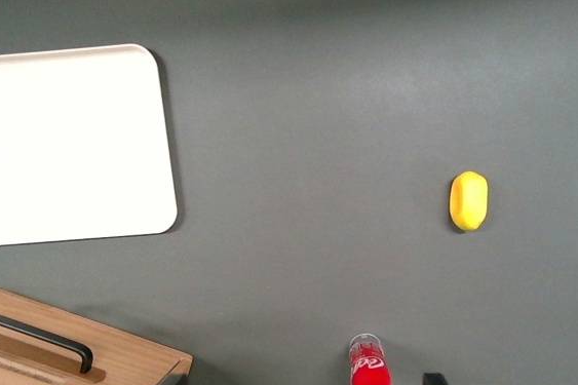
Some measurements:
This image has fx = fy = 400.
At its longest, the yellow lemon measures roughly 83mm.
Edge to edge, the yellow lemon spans 51mm.
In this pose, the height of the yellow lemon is 33mm.
